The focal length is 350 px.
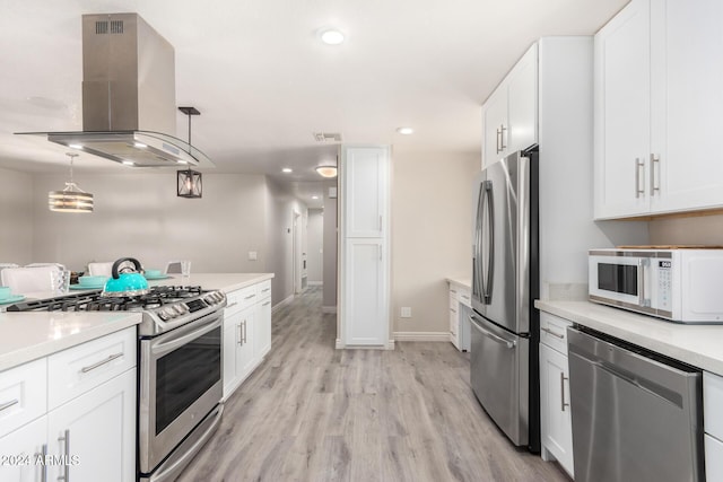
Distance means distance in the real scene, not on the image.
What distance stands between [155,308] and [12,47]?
1.83 meters

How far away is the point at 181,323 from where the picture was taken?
6.04ft

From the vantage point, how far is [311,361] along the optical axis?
12.3ft

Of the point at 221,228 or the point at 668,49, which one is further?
the point at 221,228

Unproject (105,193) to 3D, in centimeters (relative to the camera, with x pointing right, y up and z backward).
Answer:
(-432, 80, -599)

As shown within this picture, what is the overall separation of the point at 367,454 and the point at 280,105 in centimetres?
268

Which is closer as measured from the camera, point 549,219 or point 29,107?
point 549,219

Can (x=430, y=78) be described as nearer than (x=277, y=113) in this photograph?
Yes

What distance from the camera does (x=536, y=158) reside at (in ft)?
6.67

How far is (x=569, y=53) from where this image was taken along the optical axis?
2.03 m

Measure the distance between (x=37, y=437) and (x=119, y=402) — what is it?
391 mm

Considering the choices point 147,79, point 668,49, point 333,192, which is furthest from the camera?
point 333,192

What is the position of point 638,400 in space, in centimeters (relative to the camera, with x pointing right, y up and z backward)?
(96, -55, -123)

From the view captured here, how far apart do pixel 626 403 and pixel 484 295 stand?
1.22m

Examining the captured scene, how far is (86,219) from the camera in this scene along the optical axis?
601cm

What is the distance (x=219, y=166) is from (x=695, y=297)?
5521mm

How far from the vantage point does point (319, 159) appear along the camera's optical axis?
16.3ft

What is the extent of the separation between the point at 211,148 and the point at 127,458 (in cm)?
366

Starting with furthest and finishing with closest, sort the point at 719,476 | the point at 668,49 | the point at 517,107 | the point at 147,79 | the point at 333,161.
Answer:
1. the point at 333,161
2. the point at 517,107
3. the point at 147,79
4. the point at 668,49
5. the point at 719,476

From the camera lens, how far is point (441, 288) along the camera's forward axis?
14.8 ft

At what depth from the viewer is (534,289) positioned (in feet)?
6.70

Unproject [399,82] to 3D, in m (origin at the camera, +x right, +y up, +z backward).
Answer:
(0.28, 1.15, -2.58)

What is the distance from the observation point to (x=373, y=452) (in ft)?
6.89
